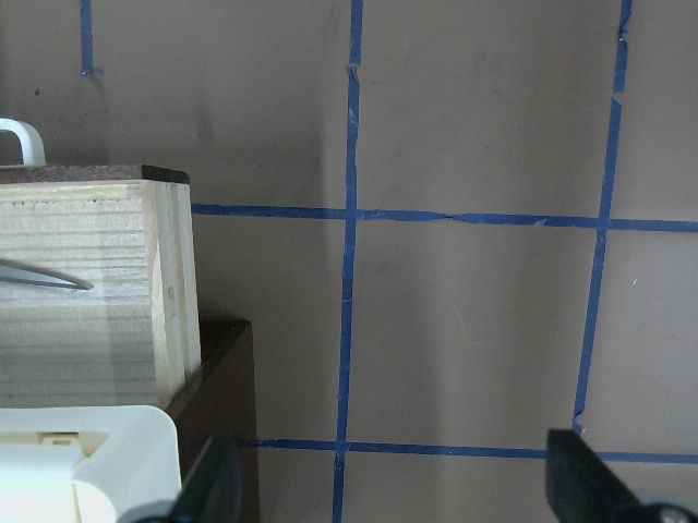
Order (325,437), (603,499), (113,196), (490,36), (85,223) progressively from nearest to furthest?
(603,499), (113,196), (85,223), (490,36), (325,437)

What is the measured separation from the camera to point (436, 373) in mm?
508

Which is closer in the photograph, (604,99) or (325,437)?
(604,99)

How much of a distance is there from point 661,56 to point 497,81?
0.484ft

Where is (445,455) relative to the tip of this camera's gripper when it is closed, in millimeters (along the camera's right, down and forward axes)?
(85, 143, 363)

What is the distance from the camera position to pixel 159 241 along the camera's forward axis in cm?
31.8

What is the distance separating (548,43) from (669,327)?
0.297 metres

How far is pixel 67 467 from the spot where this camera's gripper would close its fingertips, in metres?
0.180

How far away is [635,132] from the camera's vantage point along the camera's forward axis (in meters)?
0.464

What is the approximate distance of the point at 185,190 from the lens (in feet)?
1.193

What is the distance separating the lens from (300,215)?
483 millimetres

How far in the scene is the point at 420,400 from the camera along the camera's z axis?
513mm

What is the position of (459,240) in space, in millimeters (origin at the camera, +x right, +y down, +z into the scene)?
(103, -20, 484)

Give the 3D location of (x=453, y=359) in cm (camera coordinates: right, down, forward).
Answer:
(10.1, 9.7, 50.5)

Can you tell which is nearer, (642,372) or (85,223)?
(85,223)

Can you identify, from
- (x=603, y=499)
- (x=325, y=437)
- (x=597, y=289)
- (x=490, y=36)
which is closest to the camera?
(x=603, y=499)

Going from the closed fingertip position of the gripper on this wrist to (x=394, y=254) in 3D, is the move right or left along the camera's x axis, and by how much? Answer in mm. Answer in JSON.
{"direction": "right", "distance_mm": 30}

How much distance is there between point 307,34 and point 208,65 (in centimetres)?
9.4

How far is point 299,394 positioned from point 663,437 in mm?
375

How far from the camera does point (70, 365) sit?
1.249ft

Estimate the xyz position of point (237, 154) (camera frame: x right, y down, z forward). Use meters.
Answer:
(-0.107, -0.101, 0.475)

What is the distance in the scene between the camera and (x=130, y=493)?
25.5 centimetres

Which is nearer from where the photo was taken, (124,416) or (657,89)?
(124,416)

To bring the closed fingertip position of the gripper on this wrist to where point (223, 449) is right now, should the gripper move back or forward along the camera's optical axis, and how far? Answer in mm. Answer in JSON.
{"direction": "back", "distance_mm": 25}

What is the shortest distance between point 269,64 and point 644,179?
14.22 inches

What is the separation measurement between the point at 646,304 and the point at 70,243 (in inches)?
20.05

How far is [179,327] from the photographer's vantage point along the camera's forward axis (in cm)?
34.6
